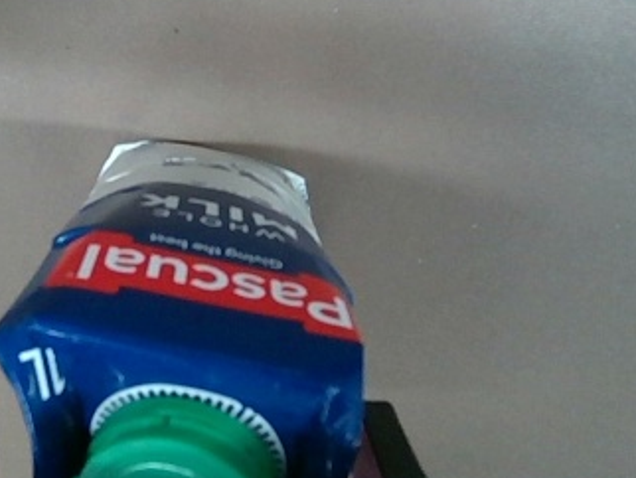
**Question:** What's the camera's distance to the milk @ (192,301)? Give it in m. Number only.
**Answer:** 0.132

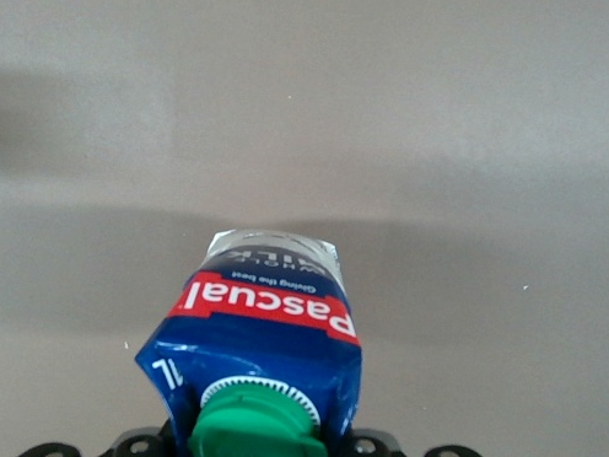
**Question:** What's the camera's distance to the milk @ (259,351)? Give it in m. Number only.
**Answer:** 0.120

